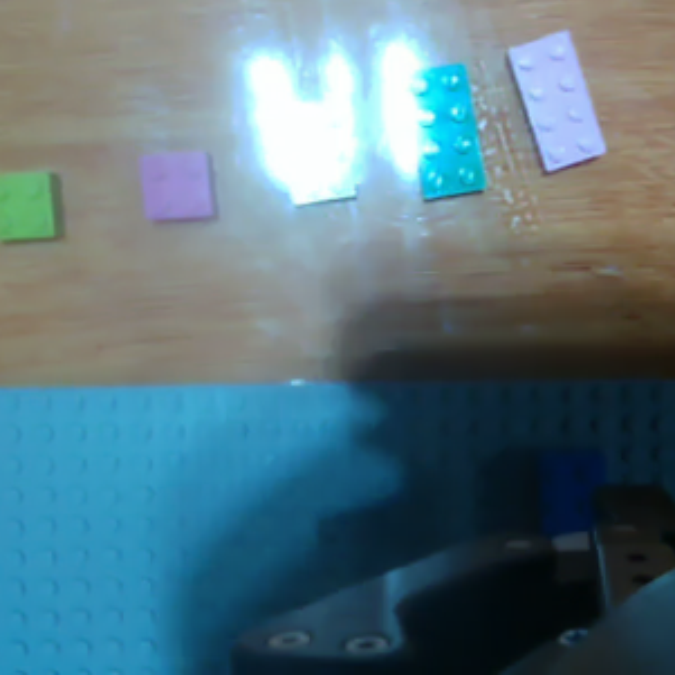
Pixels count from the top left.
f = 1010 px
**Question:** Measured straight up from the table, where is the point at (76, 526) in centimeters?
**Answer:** 0.0cm.

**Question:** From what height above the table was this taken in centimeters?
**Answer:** 26.3cm.

